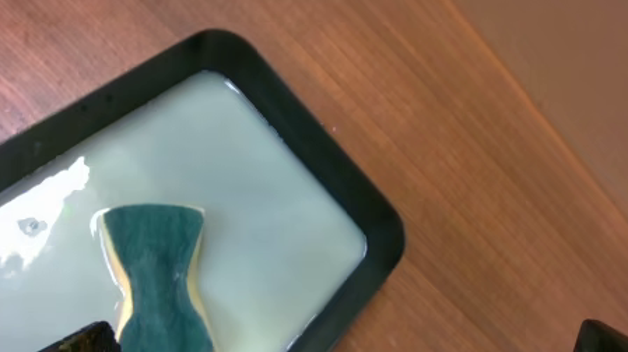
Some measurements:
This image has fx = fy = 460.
Estimate the distance from the camera to the surface at [301, 264].
=> 298 mm
From this vantage point, how far off is the surface at [498, 38]?
=> 441 mm
If I'm looking through this camera, how far away is the surface at [530, 143]?
=> 436 mm
dist the surface at [498, 38] to the surface at [20, 231]?
=> 423 mm
What depth would a depth sensor at the camera report for the surface at [521, 25]?
=> 418 mm
